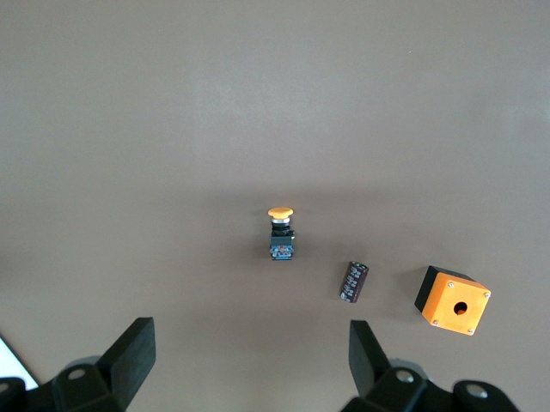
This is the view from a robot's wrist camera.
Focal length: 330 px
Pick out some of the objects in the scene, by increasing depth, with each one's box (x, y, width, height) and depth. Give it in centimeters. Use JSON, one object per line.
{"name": "yellow push button switch", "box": [415, 266, 76, 69], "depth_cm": 49.6}
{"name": "black cylindrical capacitor", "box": [340, 261, 29, 42], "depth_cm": 52.8}

